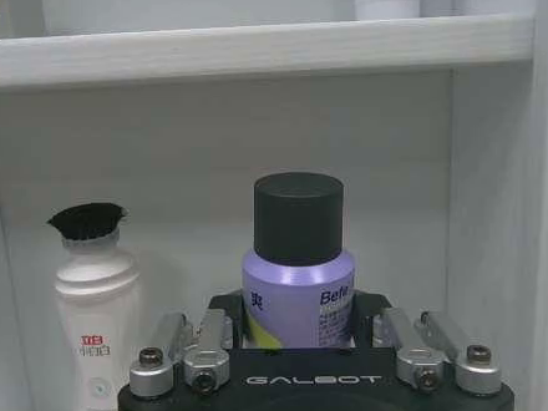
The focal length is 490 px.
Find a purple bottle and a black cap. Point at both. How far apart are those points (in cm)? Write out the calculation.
Purple bottle: at (297, 270), depth ~ 17.3 cm
Black cap: at (91, 221), depth ~ 23.1 cm
Gap in the image plane ~ 9.5 cm
Depth gap = 23.1 - 17.3 = 5.8 cm
Distance = sqrt(gap in the image plane**2 + depth gap**2) = sqrt(9.5**2 + 5.8**2) = 11.1 cm
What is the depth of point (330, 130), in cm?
28.0
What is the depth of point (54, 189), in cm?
28.3
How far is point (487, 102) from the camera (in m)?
0.23
